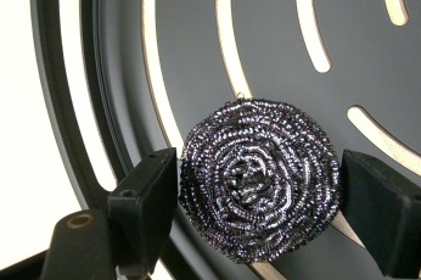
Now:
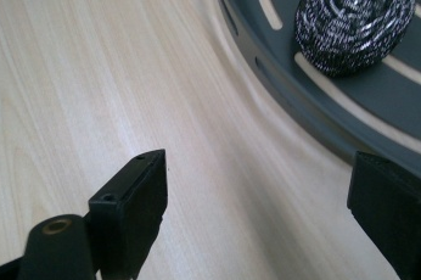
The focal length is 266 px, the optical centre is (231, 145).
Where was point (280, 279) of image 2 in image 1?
out of view
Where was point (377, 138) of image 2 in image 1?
out of view
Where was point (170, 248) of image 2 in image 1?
out of view
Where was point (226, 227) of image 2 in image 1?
out of view
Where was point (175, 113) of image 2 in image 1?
hidden
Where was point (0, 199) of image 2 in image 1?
out of view
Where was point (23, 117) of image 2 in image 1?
out of view
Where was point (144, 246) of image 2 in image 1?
on the gripper
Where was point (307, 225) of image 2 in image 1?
out of view
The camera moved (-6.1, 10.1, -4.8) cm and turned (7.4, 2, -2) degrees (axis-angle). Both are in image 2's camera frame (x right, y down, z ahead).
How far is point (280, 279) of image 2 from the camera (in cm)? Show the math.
In image 1: out of view, so can't triangulate
Estimated depth ≈ 14.8 cm
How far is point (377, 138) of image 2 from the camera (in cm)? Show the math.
In image 1: out of view, so can't triangulate
Estimated depth ≈ 15.7 cm
